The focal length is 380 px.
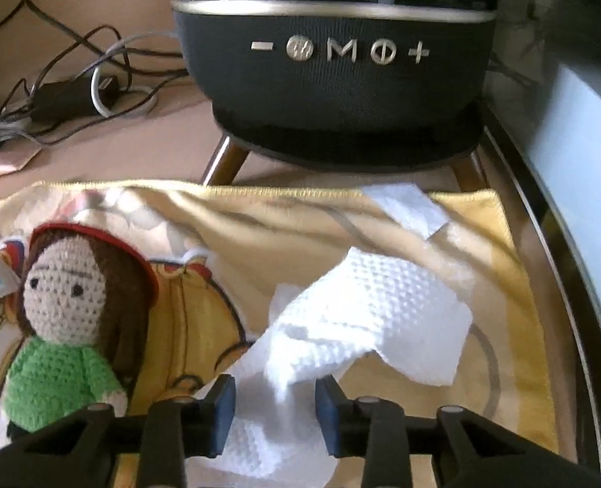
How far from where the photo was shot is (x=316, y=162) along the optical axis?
0.201 m

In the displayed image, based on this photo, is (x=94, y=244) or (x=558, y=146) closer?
(x=94, y=244)

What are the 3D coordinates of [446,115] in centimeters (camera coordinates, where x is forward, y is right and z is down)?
(19.2, 8.0, -7.1)

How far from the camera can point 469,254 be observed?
0.219 metres

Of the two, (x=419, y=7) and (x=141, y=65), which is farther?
(x=141, y=65)

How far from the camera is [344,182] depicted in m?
0.269

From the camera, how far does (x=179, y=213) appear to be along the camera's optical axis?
9.90 inches

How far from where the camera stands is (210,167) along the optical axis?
259mm

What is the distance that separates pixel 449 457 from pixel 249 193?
0.720 feet

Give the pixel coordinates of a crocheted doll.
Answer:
(70, 328)

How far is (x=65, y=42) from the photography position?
360 mm

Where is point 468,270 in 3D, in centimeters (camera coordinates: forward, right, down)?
(21.1, 9.9, 1.4)

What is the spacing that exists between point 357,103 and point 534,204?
0.141 m

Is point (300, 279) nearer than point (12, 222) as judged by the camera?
Yes

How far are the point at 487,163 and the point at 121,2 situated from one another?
0.403 metres

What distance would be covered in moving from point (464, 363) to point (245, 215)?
0.525 feet

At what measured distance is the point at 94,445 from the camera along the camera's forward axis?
59mm

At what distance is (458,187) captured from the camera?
0.834 ft
